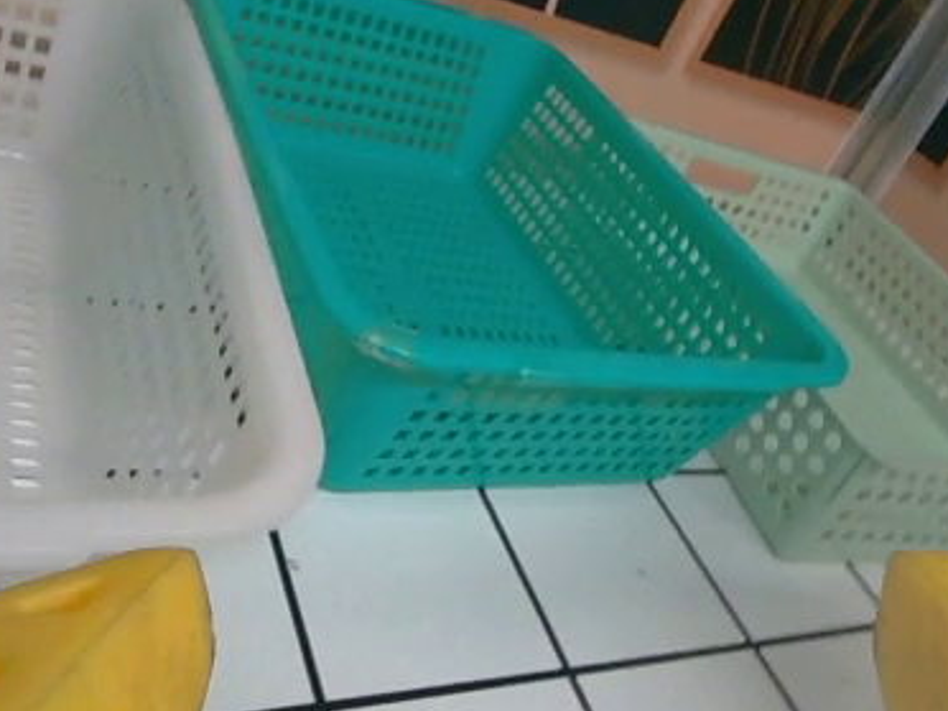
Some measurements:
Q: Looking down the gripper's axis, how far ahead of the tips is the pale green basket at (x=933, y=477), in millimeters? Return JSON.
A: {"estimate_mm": 302}
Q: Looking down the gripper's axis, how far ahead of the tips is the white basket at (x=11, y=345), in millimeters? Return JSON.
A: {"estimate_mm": 256}
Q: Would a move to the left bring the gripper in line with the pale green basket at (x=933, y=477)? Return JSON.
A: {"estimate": false}
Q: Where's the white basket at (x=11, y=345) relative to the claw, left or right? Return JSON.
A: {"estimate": "left"}
